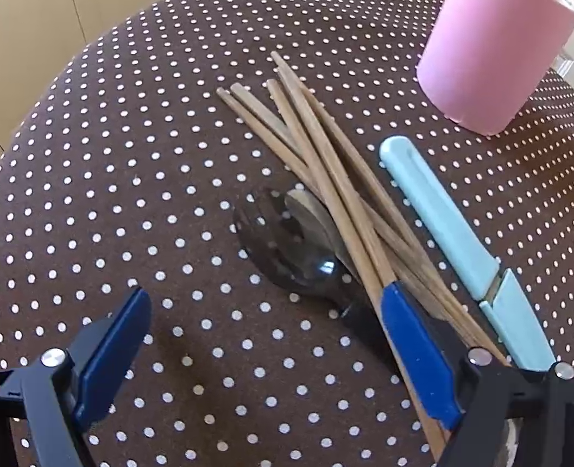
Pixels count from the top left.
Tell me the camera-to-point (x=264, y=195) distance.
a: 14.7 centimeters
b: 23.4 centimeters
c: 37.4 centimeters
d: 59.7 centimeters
a
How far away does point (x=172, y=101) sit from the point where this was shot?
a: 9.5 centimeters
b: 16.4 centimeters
b
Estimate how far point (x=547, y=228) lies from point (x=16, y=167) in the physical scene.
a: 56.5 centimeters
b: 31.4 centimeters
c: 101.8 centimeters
b
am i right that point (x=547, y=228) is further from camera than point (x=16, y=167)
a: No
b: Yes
b
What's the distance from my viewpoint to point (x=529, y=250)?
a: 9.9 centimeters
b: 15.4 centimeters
b
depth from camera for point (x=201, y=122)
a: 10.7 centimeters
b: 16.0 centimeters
b
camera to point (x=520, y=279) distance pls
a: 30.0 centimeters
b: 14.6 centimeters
b
